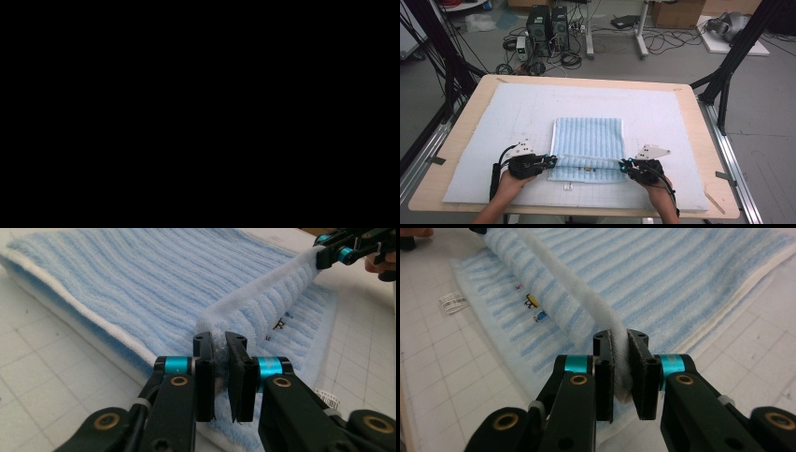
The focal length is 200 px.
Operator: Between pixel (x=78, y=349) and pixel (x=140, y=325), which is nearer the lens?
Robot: pixel (x=78, y=349)
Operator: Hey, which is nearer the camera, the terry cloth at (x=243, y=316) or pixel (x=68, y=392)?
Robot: pixel (x=68, y=392)
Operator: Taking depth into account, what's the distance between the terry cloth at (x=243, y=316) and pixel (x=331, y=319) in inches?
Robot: 5.7
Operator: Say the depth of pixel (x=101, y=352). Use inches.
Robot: 5.2
